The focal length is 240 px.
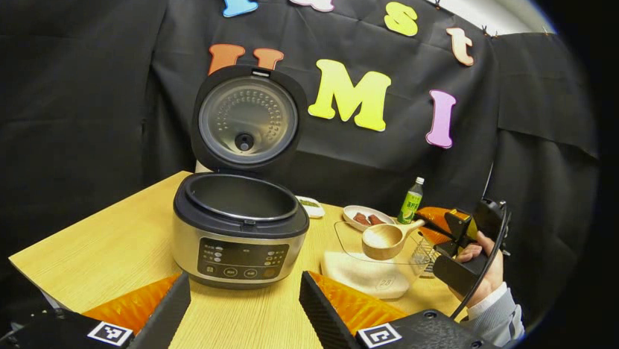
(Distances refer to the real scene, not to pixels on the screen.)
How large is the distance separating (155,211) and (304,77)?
2.617 ft

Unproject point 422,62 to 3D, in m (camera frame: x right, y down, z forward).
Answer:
(0.603, -0.611, 0.961)

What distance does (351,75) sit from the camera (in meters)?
0.94

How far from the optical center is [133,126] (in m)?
0.76

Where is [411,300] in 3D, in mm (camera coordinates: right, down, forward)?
(225, 280, 384)

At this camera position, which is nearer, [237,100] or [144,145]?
[237,100]

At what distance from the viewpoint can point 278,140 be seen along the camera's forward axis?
46.6cm

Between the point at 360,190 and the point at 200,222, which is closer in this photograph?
the point at 200,222

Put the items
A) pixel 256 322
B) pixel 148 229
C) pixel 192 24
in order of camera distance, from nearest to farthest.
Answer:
pixel 256 322, pixel 148 229, pixel 192 24

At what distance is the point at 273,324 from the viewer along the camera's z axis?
265 millimetres

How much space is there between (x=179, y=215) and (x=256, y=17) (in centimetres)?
103.4

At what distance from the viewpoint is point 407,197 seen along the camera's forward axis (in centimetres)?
83.9

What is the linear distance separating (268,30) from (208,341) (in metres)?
1.15

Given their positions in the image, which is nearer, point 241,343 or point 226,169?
point 241,343

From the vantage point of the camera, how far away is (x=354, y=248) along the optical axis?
585 millimetres

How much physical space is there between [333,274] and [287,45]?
968 millimetres

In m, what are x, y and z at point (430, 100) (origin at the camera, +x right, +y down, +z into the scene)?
(0.606, -0.389, 0.985)

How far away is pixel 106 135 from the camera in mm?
631

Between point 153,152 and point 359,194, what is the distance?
0.93 m

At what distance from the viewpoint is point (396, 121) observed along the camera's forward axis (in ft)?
3.28

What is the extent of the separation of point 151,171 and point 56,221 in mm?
504

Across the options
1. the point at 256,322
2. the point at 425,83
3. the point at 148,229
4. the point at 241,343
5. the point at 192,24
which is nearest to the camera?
the point at 241,343

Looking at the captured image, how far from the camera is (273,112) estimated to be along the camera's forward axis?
0.43 metres
